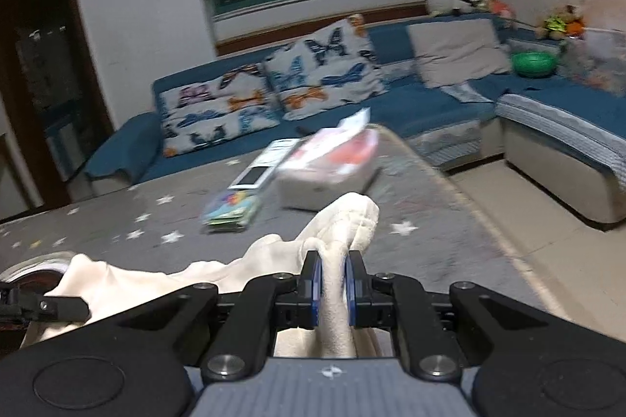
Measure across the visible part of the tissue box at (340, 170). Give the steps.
Actual size ≈ 12.2 cm
Opposite edges: (277, 170), (376, 170)
Apparent size = 376 - 277 = 99 px
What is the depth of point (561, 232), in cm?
117.0
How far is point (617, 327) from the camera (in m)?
0.743
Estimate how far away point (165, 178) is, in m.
0.608
